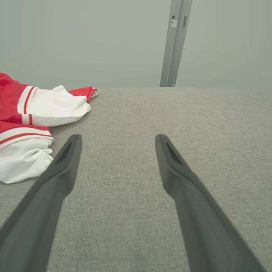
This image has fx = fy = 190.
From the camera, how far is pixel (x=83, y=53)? 66.5 centimetres
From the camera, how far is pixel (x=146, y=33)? 65.2 centimetres
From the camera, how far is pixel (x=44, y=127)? 24.8 centimetres
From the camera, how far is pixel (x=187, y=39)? 69.4 centimetres
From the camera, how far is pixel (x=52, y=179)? 7.1 centimetres
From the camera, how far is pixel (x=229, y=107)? 37.5 centimetres
